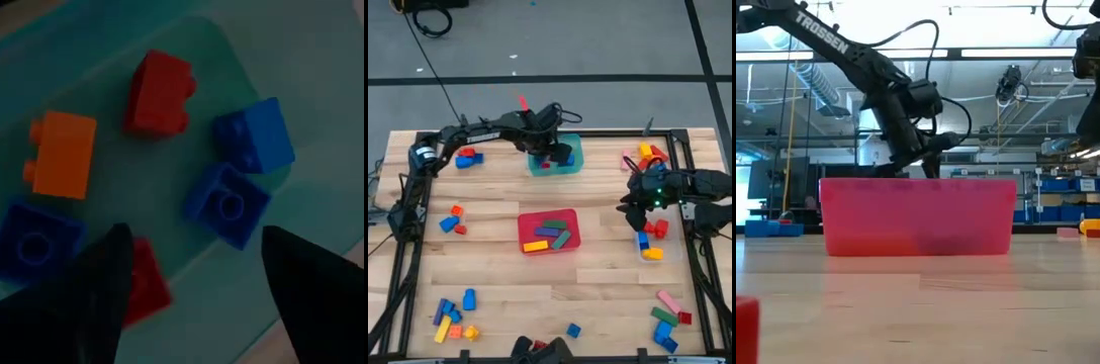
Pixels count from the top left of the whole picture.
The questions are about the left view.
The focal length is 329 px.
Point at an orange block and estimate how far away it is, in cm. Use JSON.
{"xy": [61, 154], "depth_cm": 12.3}
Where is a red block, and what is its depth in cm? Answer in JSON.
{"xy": [159, 91], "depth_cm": 13.3}
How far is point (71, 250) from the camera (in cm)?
13.5
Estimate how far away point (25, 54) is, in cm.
14.6
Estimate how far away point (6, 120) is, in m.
0.146
